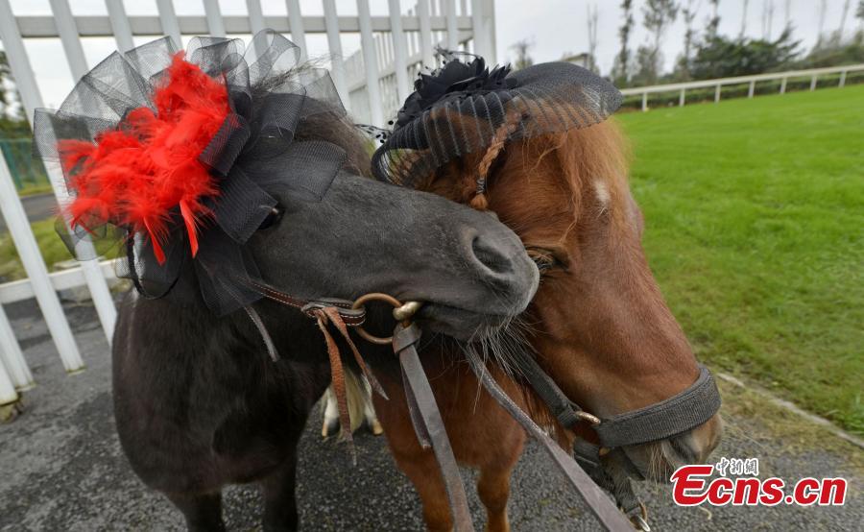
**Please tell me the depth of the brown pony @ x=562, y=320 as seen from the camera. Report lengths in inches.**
about 23.7 in

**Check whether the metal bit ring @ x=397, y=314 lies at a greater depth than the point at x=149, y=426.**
no

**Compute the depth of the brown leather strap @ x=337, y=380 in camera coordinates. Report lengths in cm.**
about 57.2 cm

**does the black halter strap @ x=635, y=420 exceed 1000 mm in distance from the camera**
no

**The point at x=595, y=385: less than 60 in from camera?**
yes

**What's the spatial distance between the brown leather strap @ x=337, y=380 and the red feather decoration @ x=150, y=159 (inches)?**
about 12.3 in

